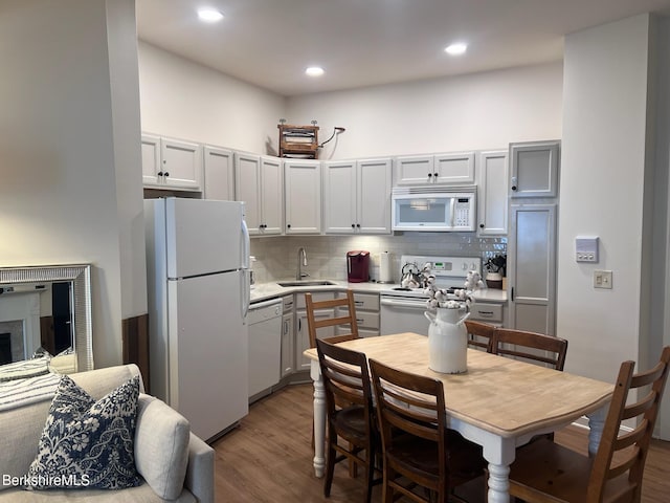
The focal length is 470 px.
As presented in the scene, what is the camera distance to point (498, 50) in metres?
3.79

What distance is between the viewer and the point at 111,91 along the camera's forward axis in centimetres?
259

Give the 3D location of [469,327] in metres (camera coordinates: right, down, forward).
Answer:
(0.85, 0.48, 2.97)

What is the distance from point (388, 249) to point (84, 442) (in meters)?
3.48

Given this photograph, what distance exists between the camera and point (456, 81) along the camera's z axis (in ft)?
14.7

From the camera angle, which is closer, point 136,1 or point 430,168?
point 136,1

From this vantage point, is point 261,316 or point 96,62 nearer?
point 96,62

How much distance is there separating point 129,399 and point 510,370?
1809mm

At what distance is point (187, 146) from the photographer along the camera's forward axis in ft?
11.9

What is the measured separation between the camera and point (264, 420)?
3.69 m

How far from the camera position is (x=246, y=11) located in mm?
3025

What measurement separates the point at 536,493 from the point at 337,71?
12.1 ft

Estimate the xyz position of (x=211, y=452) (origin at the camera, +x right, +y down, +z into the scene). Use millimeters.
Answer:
(-528, 860, 2010)

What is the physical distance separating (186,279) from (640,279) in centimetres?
303

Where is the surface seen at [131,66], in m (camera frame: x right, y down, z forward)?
(-1.18, -1.07, 2.72)

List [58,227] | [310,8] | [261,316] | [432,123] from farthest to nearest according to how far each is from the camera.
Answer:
[432,123] → [261,316] → [310,8] → [58,227]

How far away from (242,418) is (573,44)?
375 cm

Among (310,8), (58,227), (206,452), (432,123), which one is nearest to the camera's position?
(206,452)

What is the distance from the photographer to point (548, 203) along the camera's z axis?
3625 millimetres

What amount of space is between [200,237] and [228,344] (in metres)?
0.81

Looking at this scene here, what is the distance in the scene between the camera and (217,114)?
433 centimetres

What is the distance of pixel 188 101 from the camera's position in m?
4.03

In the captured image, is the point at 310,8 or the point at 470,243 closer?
the point at 310,8
